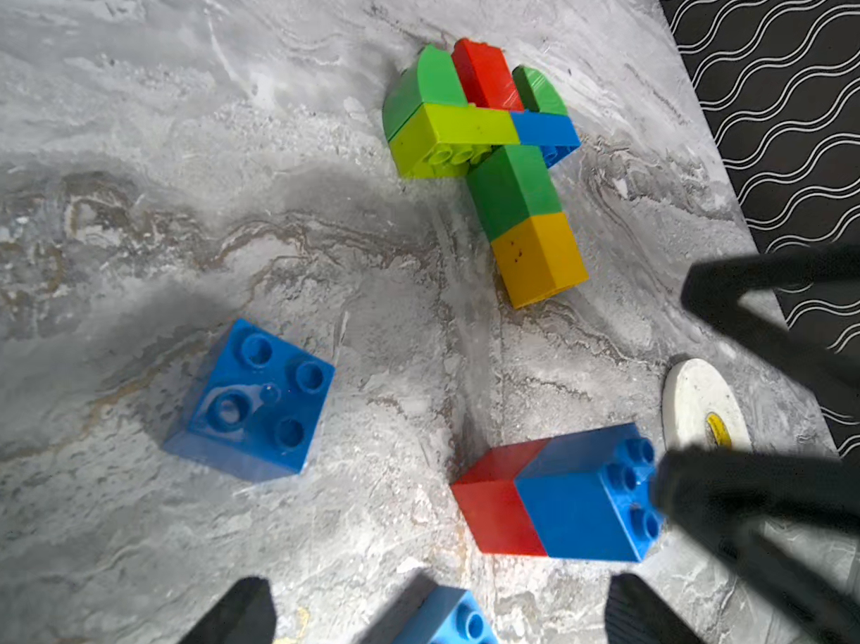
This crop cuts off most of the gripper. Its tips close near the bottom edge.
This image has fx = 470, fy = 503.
| side offset from the jaws to the joined red-and-blue block near (551, 496) | Right by 4 centimeters. |
| L/R offset from the gripper to the blue square brick near (251, 414) | Left by 5 centimeters. |
| forward TCP travel left to the joined red-and-blue block near (551, 496) | 6 centimeters. |
| axial distance tip to the blue square brick near (251, 414) | 4 centimeters. |
